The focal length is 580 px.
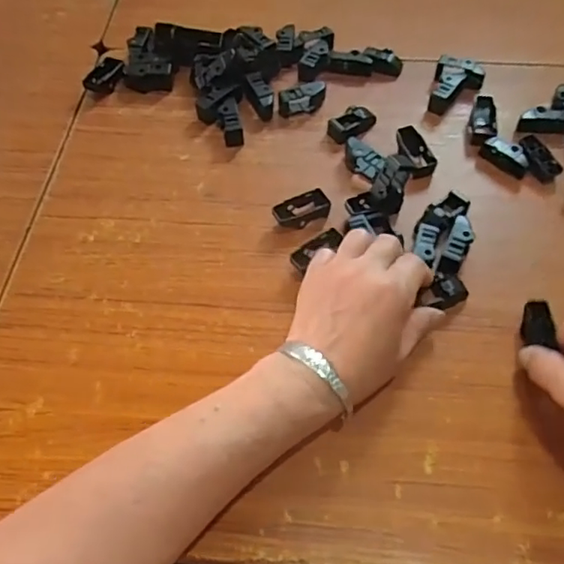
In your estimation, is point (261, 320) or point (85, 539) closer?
point (85, 539)

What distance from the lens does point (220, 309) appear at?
45.9 cm

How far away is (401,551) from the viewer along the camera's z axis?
14.17 inches

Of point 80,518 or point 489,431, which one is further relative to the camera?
point 489,431

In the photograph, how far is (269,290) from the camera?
0.467 metres

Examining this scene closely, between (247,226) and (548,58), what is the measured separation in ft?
1.259

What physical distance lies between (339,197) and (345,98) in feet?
0.438

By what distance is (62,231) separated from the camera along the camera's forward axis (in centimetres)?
49.9

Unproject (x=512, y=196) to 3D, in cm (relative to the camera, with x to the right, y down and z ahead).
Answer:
(20.6, -7.6, 51.5)

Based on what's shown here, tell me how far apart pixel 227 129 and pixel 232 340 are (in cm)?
21.3

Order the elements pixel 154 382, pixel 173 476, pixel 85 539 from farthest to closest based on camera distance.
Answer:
pixel 154 382, pixel 173 476, pixel 85 539

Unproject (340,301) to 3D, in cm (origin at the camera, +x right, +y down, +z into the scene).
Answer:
(3.8, 1.3, 37.5)

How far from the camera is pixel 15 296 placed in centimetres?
46.4

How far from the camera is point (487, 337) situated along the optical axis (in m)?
0.442

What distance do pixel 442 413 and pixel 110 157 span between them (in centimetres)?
37.6

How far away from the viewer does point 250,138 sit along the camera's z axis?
1.843 feet

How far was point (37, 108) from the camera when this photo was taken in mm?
579

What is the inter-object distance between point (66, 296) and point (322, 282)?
213mm

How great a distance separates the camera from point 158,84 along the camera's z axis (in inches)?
23.46

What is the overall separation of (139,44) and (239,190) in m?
0.215

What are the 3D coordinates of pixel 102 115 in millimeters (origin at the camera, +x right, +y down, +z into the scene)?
(-180, -167, 577)

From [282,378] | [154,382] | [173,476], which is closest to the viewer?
[173,476]

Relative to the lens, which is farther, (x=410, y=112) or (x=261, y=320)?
(x=410, y=112)
